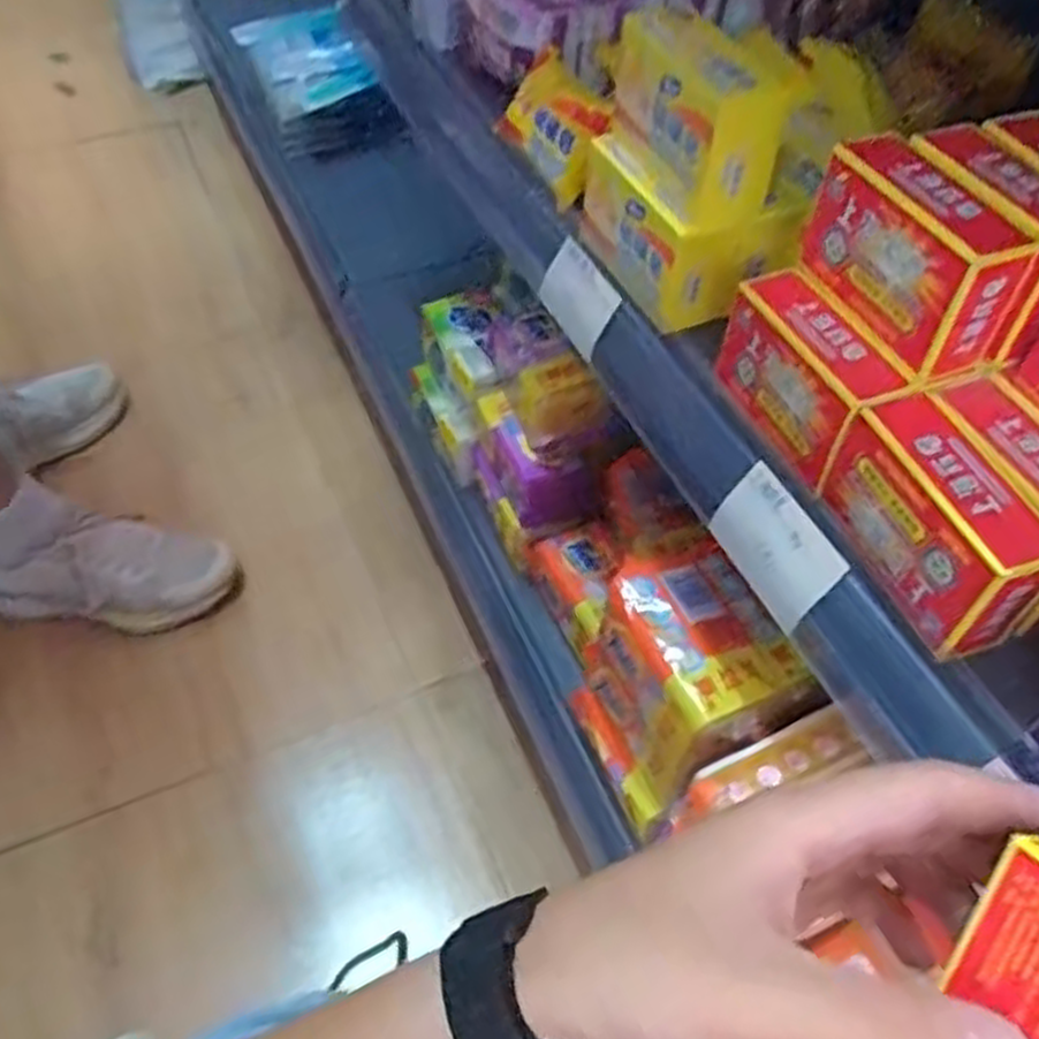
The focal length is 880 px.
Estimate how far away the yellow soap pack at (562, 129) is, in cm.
54.9
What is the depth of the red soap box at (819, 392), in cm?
40.5
